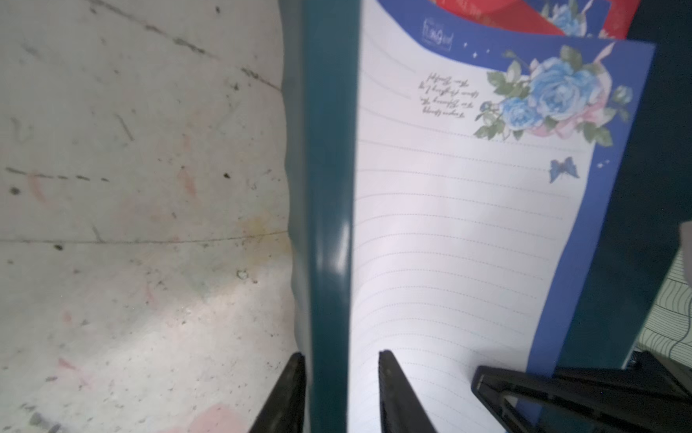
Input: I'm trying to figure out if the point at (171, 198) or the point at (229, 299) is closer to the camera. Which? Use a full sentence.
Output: Of the point at (171, 198) and the point at (229, 299), the camera is closer to the point at (171, 198).
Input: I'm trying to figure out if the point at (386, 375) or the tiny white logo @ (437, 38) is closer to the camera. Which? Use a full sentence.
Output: Of the point at (386, 375) and the tiny white logo @ (437, 38), the camera is closer to the point at (386, 375).
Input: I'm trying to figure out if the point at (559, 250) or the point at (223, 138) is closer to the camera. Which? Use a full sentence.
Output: Of the point at (559, 250) and the point at (223, 138), the camera is closer to the point at (223, 138).
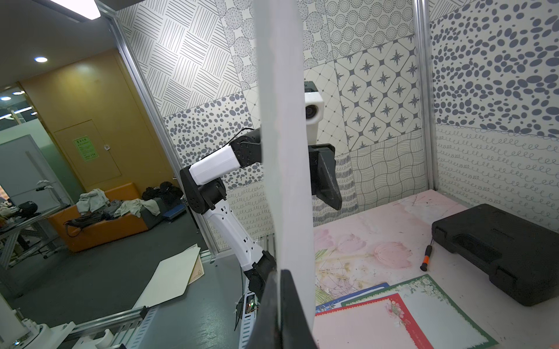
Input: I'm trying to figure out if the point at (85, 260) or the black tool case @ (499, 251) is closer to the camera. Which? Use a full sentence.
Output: Of the point at (85, 260) and the black tool case @ (499, 251), the camera is closer to the black tool case @ (499, 251).
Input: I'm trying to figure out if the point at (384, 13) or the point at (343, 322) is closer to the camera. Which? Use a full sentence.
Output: Of the point at (384, 13) and the point at (343, 322), the camera is closer to the point at (343, 322).
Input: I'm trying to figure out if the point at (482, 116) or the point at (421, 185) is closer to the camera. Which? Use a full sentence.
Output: Of the point at (482, 116) and the point at (421, 185), the camera is closer to the point at (482, 116).
